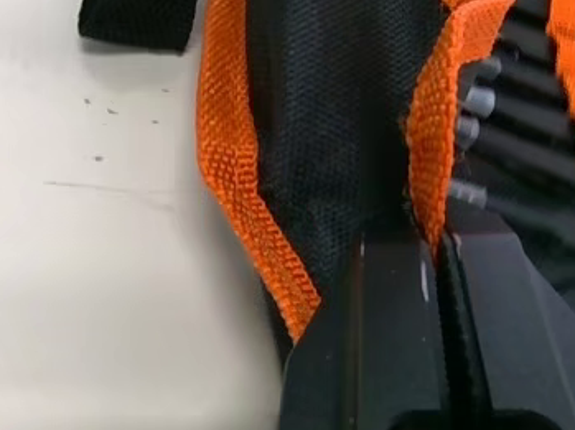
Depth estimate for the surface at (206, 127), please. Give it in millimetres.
120 mm

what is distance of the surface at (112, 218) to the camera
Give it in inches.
4.9 in

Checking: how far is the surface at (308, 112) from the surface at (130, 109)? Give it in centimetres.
4.5 cm

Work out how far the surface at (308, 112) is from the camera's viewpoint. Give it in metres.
0.108 m

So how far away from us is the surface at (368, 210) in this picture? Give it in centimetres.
10.1 cm

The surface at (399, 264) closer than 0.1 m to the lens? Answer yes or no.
Yes

